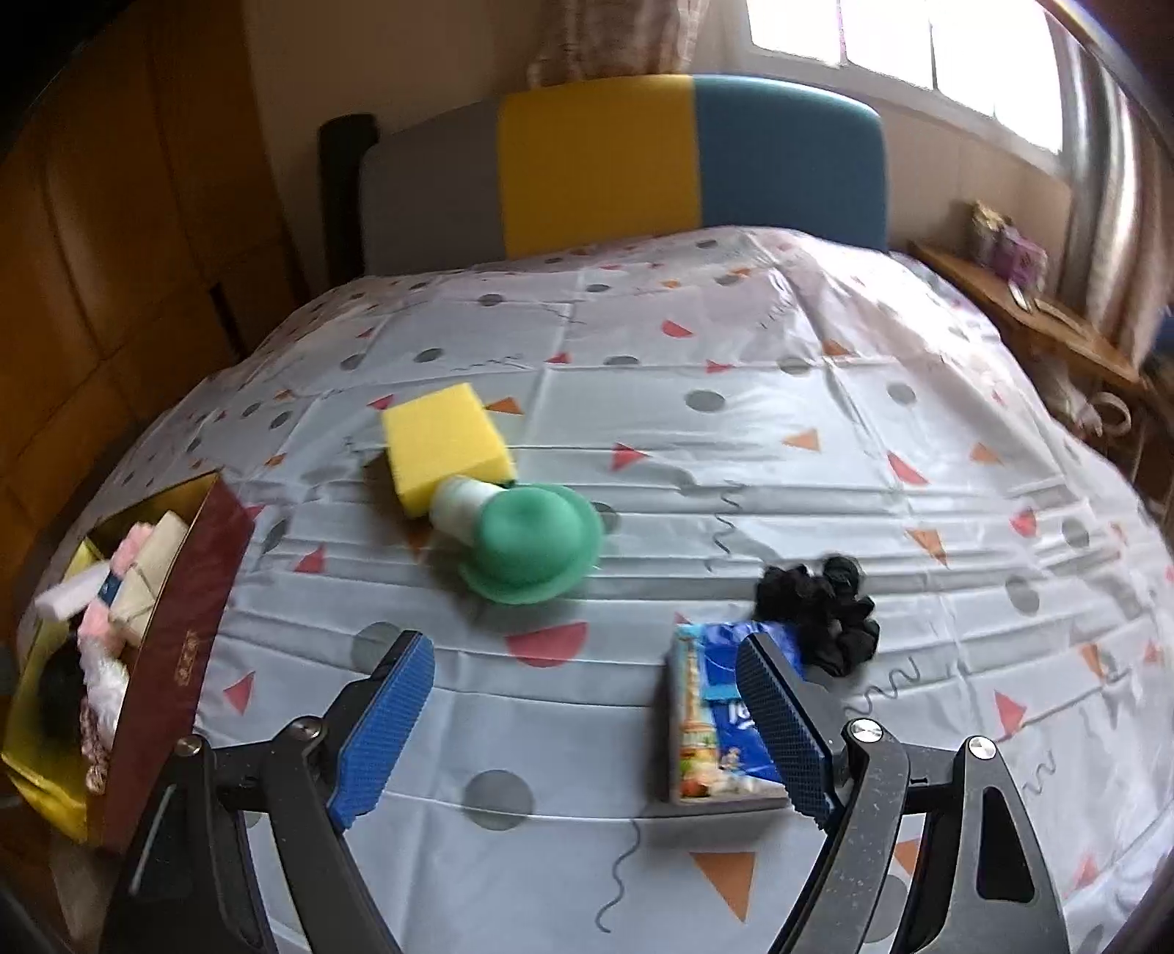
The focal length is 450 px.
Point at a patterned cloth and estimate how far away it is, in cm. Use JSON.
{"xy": [752, 398], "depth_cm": 32.1}
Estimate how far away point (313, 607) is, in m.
0.223
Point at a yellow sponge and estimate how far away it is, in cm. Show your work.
Position in the image: (442, 435)
Endpoints: (390, 467), (494, 427)
Size in the image = √((494 − 390)² + (467 − 427)²) = 111 px
Actual size ≈ 6.9 cm
Distance from the camera = focal length × actual size ÷ size in the image = 450 × 6.9 ÷ 111 = 28.0 cm
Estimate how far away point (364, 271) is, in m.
0.871
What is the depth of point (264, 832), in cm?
13.0
